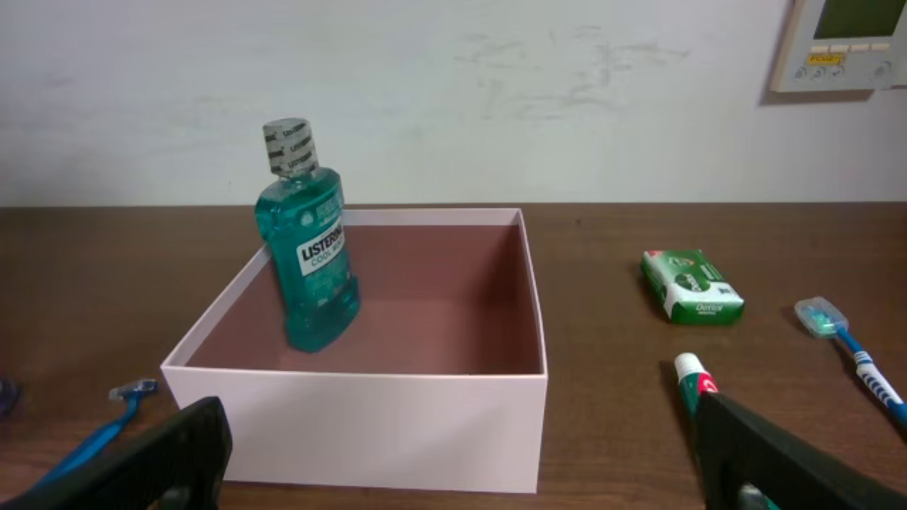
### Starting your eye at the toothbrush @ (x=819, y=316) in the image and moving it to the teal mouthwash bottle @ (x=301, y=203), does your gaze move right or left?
Left

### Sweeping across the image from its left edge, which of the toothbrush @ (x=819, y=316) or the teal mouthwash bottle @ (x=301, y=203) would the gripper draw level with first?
The teal mouthwash bottle

